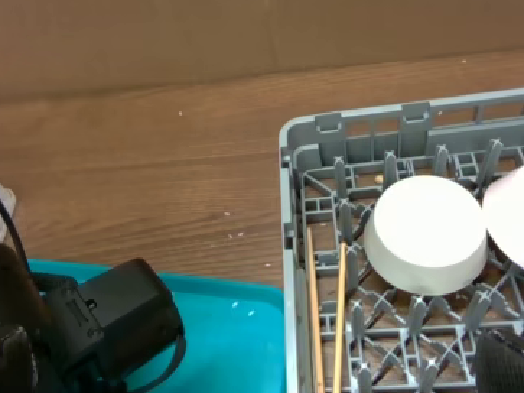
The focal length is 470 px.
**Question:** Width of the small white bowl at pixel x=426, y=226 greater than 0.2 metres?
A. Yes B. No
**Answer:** B

